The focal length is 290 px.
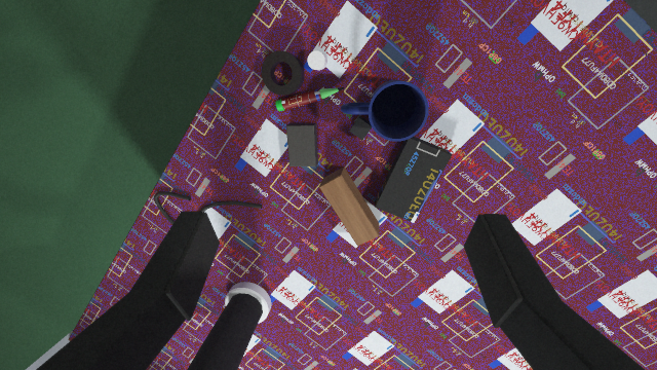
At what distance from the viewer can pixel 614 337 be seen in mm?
492

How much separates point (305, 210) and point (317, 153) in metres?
0.10

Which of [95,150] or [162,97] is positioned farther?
[95,150]

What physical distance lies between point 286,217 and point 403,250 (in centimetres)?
20.8

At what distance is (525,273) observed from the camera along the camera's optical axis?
0.07 meters

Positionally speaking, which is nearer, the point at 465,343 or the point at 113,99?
the point at 465,343

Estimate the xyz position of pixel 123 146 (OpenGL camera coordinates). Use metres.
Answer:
(-0.845, 0.159, -1.212)

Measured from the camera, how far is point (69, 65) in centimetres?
112.5

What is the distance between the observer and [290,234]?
1.714 ft

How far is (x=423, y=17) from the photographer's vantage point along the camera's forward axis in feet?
1.24

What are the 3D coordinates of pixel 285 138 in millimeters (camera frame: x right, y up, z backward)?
(-67, 73, -462)

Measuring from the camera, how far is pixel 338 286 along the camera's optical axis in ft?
1.79

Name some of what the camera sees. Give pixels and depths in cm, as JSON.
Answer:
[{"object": "cube", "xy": [360, 127], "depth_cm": 41.5}, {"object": "block", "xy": [302, 144], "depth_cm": 43.9}, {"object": "mug", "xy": [393, 110], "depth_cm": 41.8}, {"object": "marker", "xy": [305, 98], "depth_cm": 41.9}, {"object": "box", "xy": [412, 178], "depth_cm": 42.5}, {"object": "cylinder", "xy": [317, 60], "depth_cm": 39.5}]

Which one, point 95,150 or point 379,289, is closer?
point 379,289

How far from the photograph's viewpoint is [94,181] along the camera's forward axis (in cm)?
129.7

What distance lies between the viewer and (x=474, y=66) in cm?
38.7

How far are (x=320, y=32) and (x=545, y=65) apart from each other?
0.29 m

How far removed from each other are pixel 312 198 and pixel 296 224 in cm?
5.9
